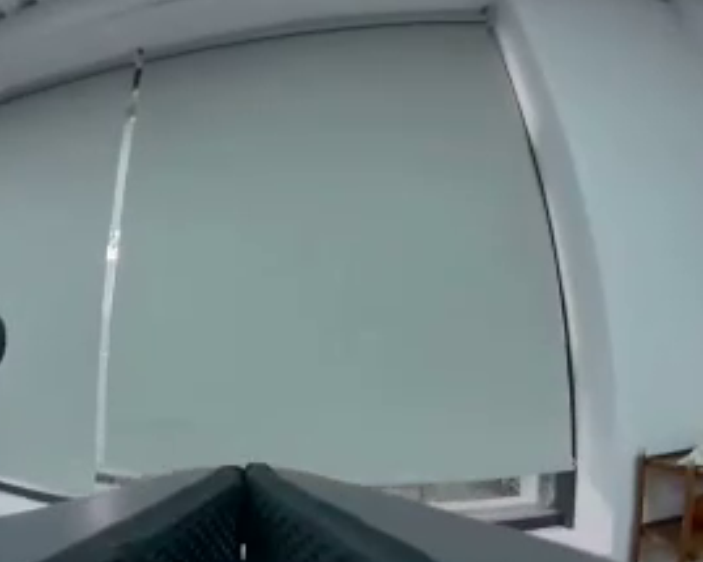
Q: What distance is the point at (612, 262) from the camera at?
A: The point at (612, 262) sits about 55.3 inches away.
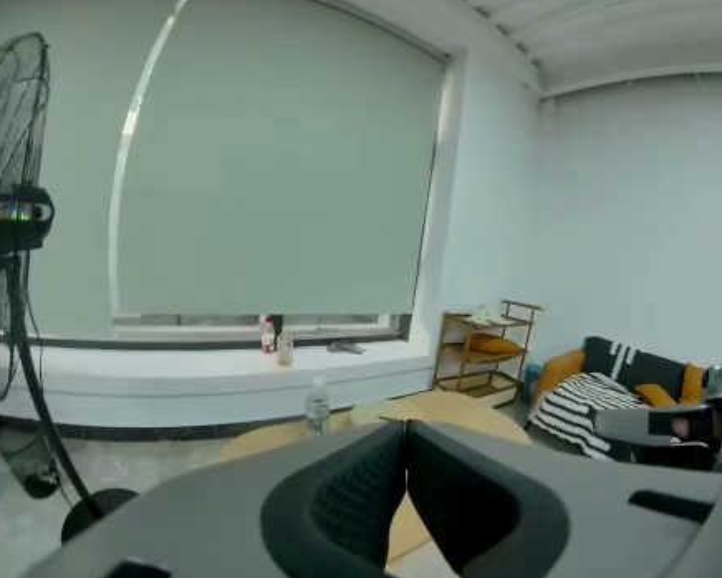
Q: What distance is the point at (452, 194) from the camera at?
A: The point at (452, 194) sits about 62.5 inches away.
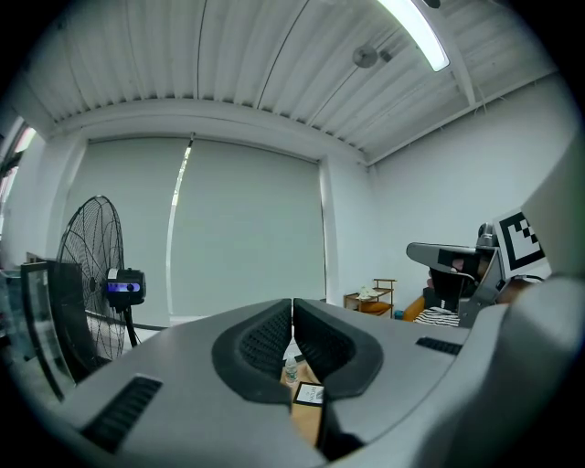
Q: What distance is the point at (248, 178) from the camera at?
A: The point at (248, 178) sits about 64.7 inches away.
